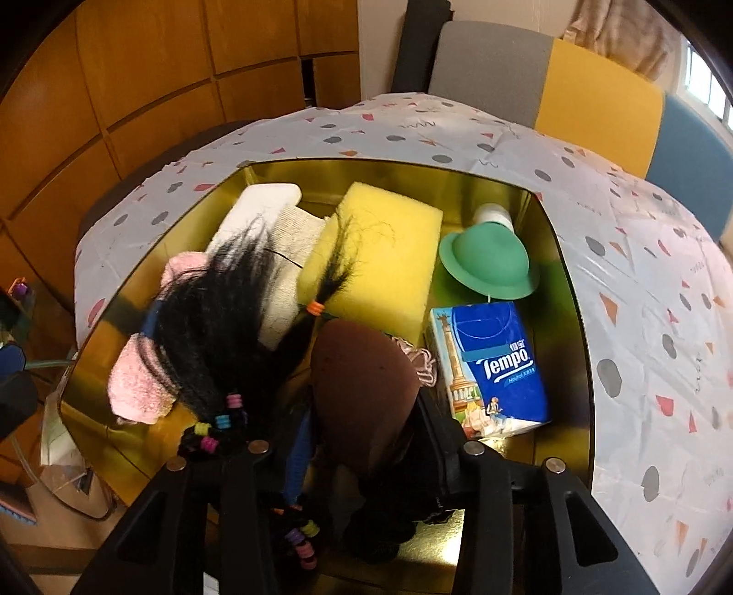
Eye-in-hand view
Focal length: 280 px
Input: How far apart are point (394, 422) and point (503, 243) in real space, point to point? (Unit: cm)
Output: 13.9 centimeters
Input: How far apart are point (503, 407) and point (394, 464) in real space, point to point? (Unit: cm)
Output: 5.5 centimeters
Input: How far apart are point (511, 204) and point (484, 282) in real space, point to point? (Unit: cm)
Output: 9.4 centimeters
